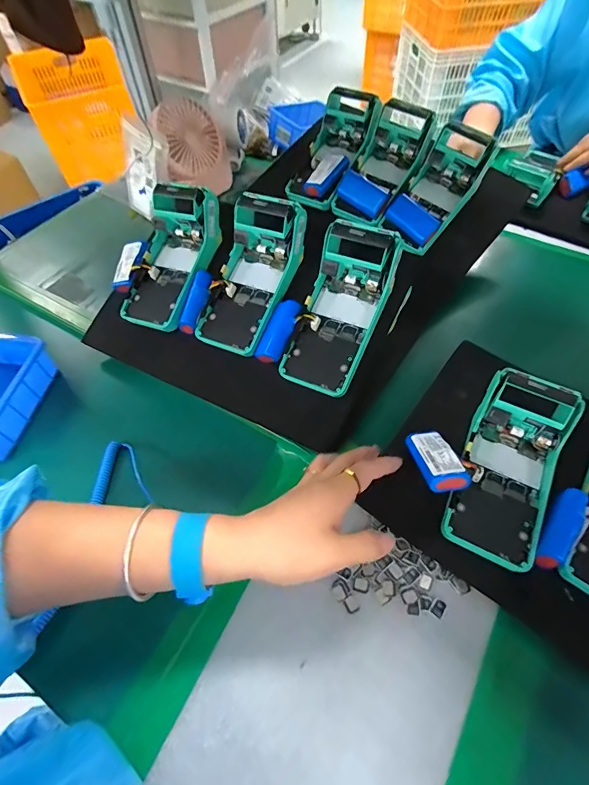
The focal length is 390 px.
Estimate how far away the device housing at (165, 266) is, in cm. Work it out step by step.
Edges: (198, 187), (156, 330)
Real size: about 17.7 cm
Size in the image = sqrt((198 - 156)^2 + (330 - 187)^2) = 149 px
Distance = focal length * real size / size in the image = 390 * 17.7 / 149 = 46.3 cm
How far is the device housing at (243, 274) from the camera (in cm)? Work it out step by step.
Edges: (280, 198), (231, 352)
Real size: about 18.3 cm
Size in the image = sqrt((280 - 231)^2 + (352 - 198)^2) = 162 px
Distance = focal length * real size / size in the image = 390 * 18.3 / 162 = 44.1 cm
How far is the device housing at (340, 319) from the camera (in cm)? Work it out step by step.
Edges: (372, 226), (314, 389)
Real size: about 18.1 cm
Size in the image = sqrt((372 - 314)^2 + (389 - 226)^2) = 173 px
Distance = focal length * real size / size in the image = 390 * 18.1 / 173 = 40.8 cm
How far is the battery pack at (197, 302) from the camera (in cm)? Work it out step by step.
Edges: (207, 271), (184, 333)
Real size: about 7.4 cm
Size in the image = sqrt((207 - 184)^2 + (333 - 271)^2) = 66 px
Distance = focal length * real size / size in the image = 390 * 7.4 / 66 = 43.7 cm
